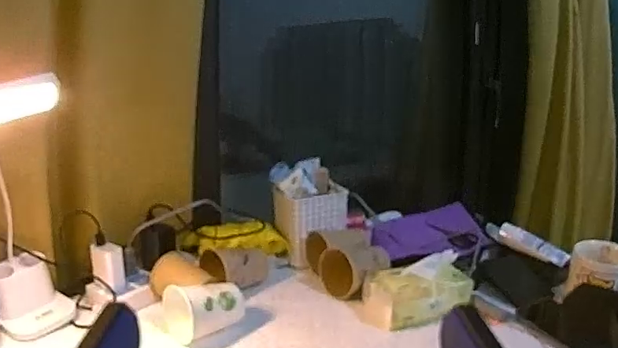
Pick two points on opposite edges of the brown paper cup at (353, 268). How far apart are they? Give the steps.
Physical size: about 6.6 cm
Edges: (353, 247), (355, 295)
Size in pixels = sqrt((355 - 353)^2 + (295 - 247)^2) = 48 px
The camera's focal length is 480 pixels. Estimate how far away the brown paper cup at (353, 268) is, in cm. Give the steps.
Distance from the camera = focal length * physical size / size in pixels = 480 * 6.6 / 48 = 66.0 cm
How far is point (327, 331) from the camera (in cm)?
58.0
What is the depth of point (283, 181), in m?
0.767
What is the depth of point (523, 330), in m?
0.539
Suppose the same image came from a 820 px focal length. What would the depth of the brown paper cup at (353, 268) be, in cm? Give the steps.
Distance from the camera = focal length * physical size / size in pixels = 820 * 6.6 / 48 = 112.8 cm
